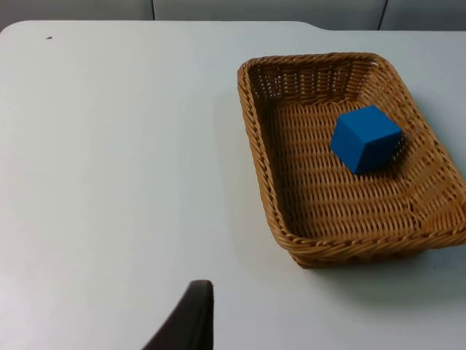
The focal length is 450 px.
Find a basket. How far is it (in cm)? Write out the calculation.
Position in the image: (255, 146)
Edges: (256, 171), (434, 136)
Size in the image = √((434 − 256)² + (171 − 136)²) = 181 px
True size ≈ 19.8 cm
Distance = focal length × true size ÷ size in the image = 450 × 19.8 ÷ 181 = 49.2 cm
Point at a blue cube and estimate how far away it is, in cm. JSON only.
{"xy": [365, 138], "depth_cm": 48.5}
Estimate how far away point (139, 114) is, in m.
0.597
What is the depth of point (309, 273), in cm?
44.8
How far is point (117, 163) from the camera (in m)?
0.537
